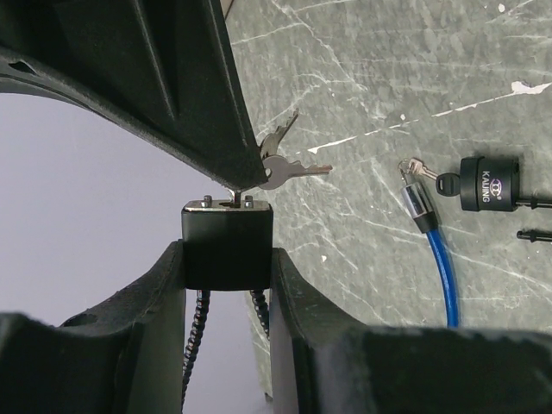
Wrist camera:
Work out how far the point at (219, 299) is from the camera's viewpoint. Approximately 81.0 centimetres.
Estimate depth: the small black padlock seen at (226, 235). Approximately 13.3 centimetres.
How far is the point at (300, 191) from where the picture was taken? Approximately 64.5 centimetres.
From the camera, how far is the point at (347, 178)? Approximately 56.2 centimetres.
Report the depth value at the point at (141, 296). Approximately 8.8 centimetres.
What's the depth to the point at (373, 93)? Approximately 50.5 centimetres.
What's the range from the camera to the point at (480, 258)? Approximately 43.1 centimetres.
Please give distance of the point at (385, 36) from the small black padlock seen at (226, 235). Approximately 43.9 centimetres.
